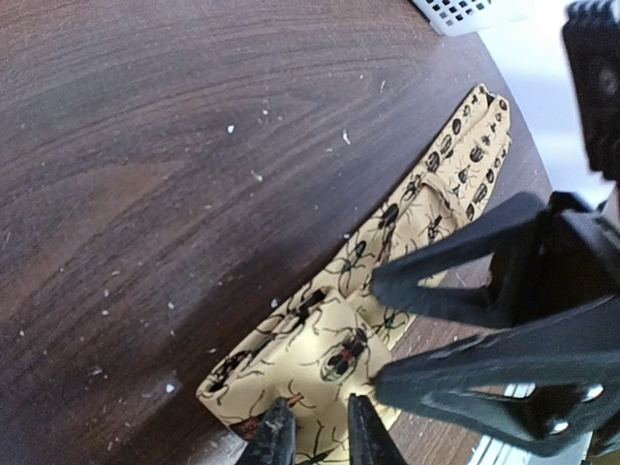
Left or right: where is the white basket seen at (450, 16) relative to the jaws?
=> Right.
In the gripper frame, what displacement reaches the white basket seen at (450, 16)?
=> Right 12.7 cm / up 18.4 cm / forward 26.6 cm.
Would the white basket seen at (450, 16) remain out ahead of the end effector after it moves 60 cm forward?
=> No.
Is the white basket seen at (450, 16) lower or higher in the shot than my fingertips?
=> Higher.
